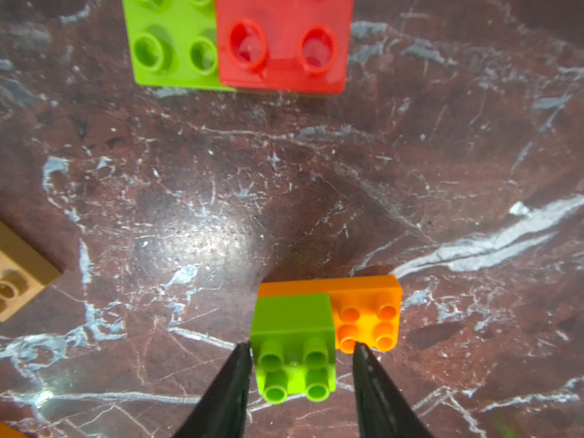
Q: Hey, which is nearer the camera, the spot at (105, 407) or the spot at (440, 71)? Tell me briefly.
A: The spot at (440, 71) sits closer.
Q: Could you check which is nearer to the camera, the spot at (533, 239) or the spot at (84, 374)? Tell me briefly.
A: The spot at (533, 239) is closer to the camera.
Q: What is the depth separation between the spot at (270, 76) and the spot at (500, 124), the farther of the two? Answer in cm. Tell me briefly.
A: Estimated 2.9 centimeters.
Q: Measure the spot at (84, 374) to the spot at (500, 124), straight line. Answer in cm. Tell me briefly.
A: It comes to 23.1 centimeters.
